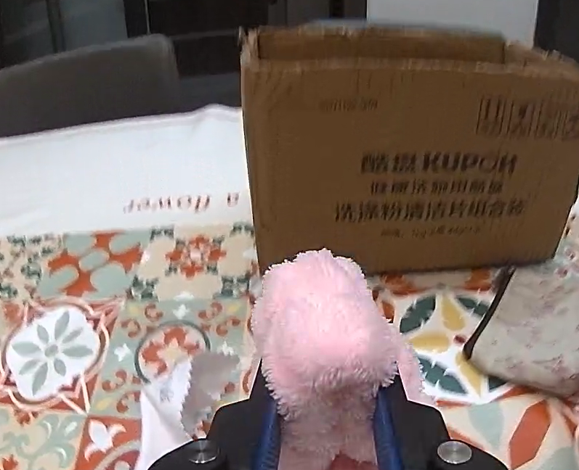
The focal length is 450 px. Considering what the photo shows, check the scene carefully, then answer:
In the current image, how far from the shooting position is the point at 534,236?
294 millimetres

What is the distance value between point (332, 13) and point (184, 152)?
1131 mm

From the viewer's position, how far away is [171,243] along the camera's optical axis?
36.5 centimetres

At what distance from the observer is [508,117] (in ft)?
0.792

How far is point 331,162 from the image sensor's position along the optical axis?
0.260 metres

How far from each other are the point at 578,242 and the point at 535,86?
0.180m

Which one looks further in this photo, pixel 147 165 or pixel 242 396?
pixel 147 165

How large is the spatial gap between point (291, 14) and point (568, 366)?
5.100ft

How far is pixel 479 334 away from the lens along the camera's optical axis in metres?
0.255

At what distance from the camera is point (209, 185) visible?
0.443m

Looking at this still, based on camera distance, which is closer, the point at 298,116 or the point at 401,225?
the point at 298,116

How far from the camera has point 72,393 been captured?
0.243 meters

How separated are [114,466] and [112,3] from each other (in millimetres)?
1562

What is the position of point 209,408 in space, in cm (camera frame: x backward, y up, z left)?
(-23.2, -9.6, 4.6)

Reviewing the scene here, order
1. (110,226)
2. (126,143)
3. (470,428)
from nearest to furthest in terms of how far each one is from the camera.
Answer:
(470,428)
(110,226)
(126,143)

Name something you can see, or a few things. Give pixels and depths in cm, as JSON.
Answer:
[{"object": "fluffy pink headband", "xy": [322, 343], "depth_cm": 10.0}, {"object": "open cardboard box", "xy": [416, 146], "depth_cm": 25.4}, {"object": "grey floral pouch", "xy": [542, 335], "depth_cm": 23.7}]

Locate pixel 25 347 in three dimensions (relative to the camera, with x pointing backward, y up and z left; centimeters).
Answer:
(-27.3, -7.7, 19.1)

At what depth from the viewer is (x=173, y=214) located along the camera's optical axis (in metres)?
0.403
